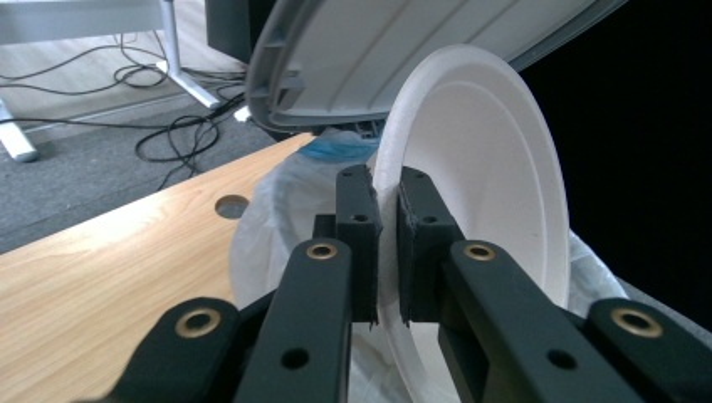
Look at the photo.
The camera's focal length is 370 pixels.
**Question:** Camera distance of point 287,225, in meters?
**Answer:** 0.196 meters

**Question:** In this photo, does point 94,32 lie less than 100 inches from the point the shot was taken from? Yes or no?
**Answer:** Yes

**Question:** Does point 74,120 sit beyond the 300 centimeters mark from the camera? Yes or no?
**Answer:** No

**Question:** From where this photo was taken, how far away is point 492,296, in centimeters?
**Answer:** 6.5 centimeters

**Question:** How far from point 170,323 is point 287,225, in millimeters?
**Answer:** 136 millimeters

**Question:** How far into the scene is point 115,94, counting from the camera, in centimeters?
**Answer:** 167.3 centimeters

